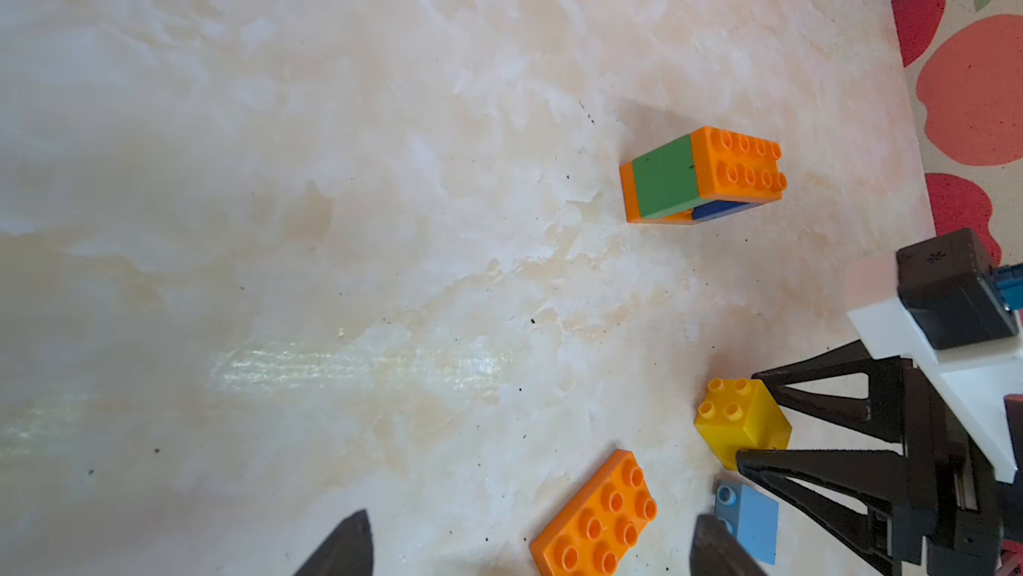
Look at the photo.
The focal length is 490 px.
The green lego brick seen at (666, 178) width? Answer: Approximately 0.033 m
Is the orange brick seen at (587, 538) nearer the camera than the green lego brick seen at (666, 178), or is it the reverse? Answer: The orange brick
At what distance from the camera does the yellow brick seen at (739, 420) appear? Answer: Approximately 0.263 m
